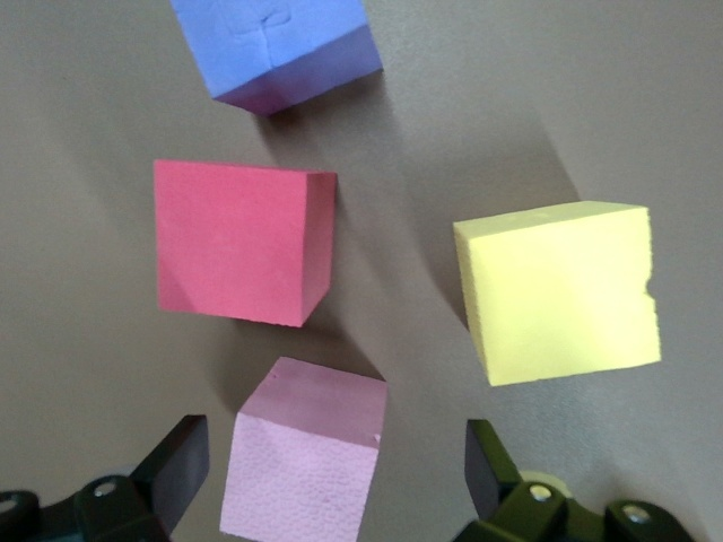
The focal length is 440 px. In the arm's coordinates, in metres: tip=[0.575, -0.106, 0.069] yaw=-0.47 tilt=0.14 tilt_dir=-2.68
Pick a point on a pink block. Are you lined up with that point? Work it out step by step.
Pink block: pixel (303, 464)
Spot straight below the gripper: (357, 363)
Gap right in the image: about -0.016 m
Gap up in the image: about -0.017 m
Image right, in the arm's axes = (cos(yaw), sin(yaw)) = (cos(-0.47), sin(-0.47)) = (0.892, -0.453)
Image up, in the arm's axes = (-sin(yaw), cos(yaw)) = (0.453, 0.892)
Move = gap right * image right + gap up * image up = -0.016 * (0.892, -0.453) + (-0.017) * (0.453, 0.892) = (-0.022, -0.008) m
New position = tip + move = (0.575, -0.106) + (-0.022, -0.008) = (0.553, -0.114) m
Length of the move = sqrt((-0.022)^2 + (-0.008)^2) = 0.023 m
Lined up (within 0.02 m)? 0.023 >= 0.02, so no
